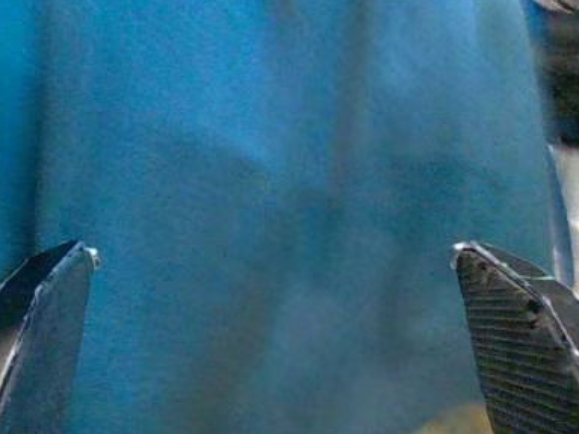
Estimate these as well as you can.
the surface at (105, 342) depth estimate - 11.0 cm
estimated depth of the surface at (136, 153) - 11.1 cm
the surface at (209, 182) z distance from camera - 11.5 cm
the surface at (85, 120) z-depth - 10.5 cm
the surface at (115, 347) distance to camera - 11.1 cm
